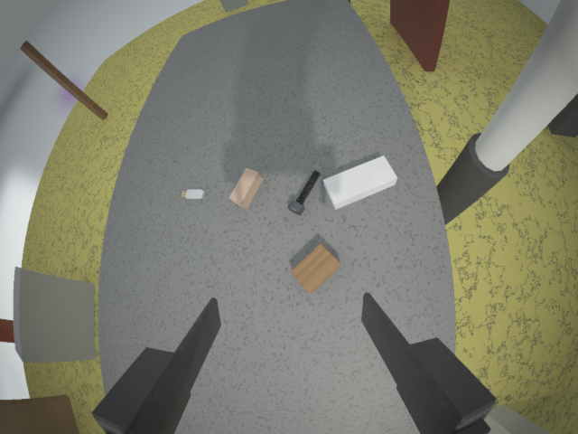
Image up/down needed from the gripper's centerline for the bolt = Up.
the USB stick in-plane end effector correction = 17.0 cm left, 7.2 cm up.
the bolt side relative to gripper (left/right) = Right.
